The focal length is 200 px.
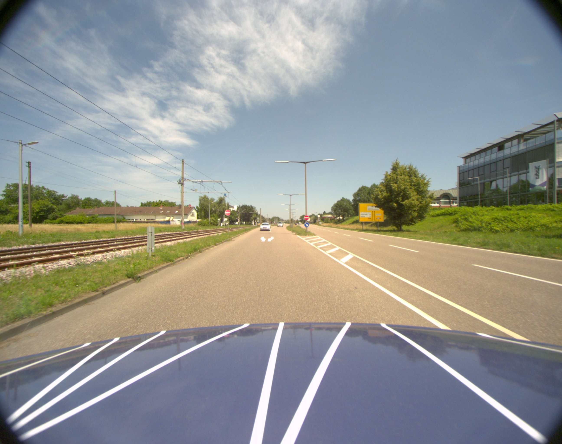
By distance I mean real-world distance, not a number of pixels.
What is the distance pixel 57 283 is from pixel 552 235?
96.7 feet

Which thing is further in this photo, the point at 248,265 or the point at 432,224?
the point at 432,224

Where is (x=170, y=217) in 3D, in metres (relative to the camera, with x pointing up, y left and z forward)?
(2.07, 37.12, 65.60)

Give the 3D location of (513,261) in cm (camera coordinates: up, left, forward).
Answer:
(-143, -887, 755)

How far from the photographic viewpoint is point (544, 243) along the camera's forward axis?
1130 centimetres

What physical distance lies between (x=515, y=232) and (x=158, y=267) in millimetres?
28293

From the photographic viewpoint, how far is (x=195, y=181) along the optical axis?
29266 millimetres

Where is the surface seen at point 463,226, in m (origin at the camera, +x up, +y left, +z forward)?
(-0.26, -22.06, 24.05)

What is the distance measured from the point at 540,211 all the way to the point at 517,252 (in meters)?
21.4

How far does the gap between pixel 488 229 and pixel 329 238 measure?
1747 cm

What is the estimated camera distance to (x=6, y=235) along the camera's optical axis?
16211mm

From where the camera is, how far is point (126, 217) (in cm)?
6497

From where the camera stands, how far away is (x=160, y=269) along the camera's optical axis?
693 cm

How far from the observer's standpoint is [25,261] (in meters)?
6.75

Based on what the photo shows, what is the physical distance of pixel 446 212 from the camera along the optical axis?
103 feet

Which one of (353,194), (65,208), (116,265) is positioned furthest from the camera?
(65,208)

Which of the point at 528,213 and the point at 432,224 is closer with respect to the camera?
the point at 528,213

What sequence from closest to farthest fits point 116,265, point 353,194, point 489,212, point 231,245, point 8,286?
point 8,286 → point 116,265 → point 231,245 → point 489,212 → point 353,194

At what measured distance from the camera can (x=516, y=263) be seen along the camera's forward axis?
23.7 ft

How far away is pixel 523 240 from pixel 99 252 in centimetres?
2537

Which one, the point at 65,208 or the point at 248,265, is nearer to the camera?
the point at 248,265

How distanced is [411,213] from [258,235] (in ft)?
63.8

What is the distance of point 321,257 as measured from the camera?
370 inches
